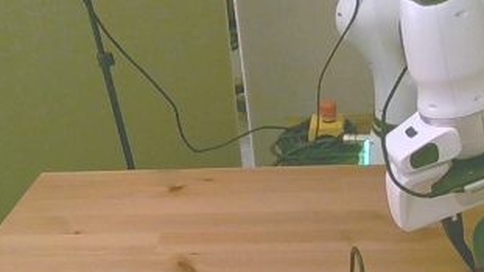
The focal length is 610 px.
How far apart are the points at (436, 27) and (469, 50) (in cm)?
3.8
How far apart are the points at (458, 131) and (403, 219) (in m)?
0.117
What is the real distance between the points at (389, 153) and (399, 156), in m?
0.019
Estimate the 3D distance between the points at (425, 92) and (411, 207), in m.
0.128
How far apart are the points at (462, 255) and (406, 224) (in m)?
0.096
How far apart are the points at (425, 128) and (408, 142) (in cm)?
2.3
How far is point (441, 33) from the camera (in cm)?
56.2
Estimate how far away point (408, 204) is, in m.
0.664
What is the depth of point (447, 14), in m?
0.555
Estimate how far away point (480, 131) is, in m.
0.612
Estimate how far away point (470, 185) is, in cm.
67.2
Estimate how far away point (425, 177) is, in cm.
64.4
